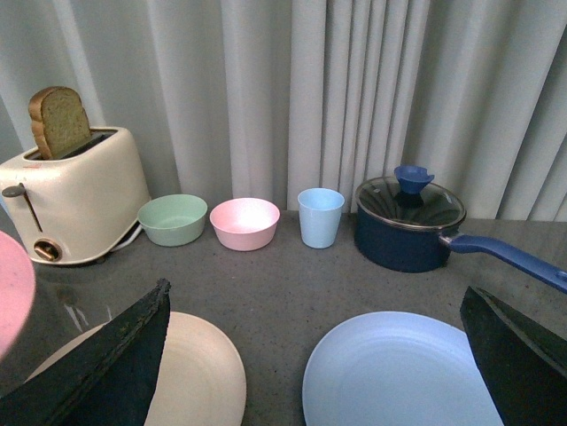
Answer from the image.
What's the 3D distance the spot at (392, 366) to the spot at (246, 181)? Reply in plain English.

The spot at (246, 181) lies at a distance from the spot at (392, 366) of about 409 mm.

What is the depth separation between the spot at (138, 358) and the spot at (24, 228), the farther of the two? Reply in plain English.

Along the optical axis, the spot at (24, 228) is offset behind the spot at (138, 358) by 416 mm.

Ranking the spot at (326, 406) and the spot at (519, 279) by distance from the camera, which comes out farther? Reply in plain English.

Of the spot at (326, 406) and the spot at (519, 279), the one farther from the camera is the spot at (519, 279).

